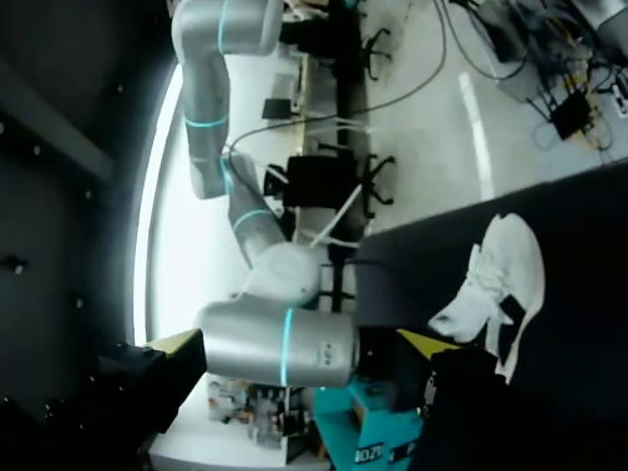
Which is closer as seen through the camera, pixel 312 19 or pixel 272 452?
pixel 312 19

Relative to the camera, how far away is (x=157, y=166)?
269.5 centimetres

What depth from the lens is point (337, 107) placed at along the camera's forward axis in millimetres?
3620

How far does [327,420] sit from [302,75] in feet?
12.228

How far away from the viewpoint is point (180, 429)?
8.895 ft

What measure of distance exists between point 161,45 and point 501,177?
4.527 meters

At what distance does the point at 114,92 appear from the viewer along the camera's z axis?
2228mm

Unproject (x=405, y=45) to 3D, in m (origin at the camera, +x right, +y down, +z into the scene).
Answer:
(0.874, -1.758, 1.868)

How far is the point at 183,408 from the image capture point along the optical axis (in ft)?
9.058

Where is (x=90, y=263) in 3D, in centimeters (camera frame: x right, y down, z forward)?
(-265.5, 33.7, 228.8)

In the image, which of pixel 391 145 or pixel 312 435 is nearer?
pixel 391 145

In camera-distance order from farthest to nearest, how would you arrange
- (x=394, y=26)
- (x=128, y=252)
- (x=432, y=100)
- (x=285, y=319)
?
1. (x=128, y=252)
2. (x=394, y=26)
3. (x=432, y=100)
4. (x=285, y=319)

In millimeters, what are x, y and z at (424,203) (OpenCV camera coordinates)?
(794, -227, 1769)

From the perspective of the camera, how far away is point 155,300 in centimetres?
283.4

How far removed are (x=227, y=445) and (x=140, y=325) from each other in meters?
2.107

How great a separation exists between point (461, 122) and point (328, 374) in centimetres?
163.9

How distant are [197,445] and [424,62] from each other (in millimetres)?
5059

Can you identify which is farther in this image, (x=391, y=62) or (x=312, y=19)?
(x=312, y=19)

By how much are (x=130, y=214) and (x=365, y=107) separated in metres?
3.226

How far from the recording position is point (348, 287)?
3175 millimetres

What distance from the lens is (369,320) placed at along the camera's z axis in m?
0.824

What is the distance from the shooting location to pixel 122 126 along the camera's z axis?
8.190 feet

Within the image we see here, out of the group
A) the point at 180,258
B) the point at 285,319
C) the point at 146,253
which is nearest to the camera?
the point at 285,319
